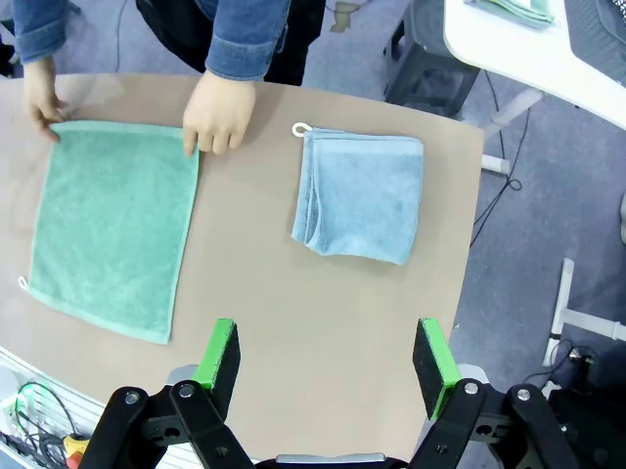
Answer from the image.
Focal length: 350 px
distance camera to the point at (554,302) - 1.35 meters
nearest to cam (the point at (336,319)|the point at (462,340)) - The point at (336,319)
how much farther the point at (324,44) is than the point at (183,325) - 0.92 meters
range to the point at (410,23) - 1.00 meters
the point at (56,302) distance from lens - 0.53 meters
